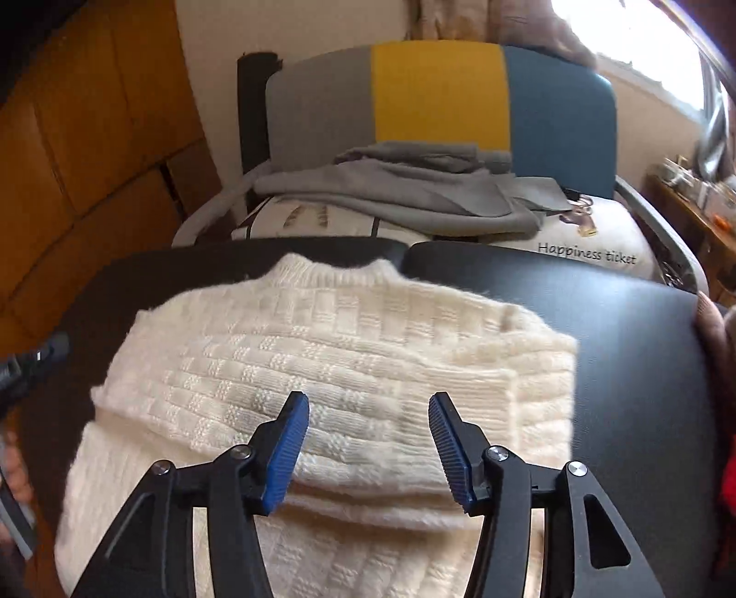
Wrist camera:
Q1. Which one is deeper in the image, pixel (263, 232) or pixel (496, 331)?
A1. pixel (263, 232)

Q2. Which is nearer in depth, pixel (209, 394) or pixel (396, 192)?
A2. pixel (209, 394)

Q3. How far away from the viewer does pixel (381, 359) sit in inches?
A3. about 7.1 inches

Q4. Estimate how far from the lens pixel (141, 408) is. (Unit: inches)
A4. about 6.6 inches

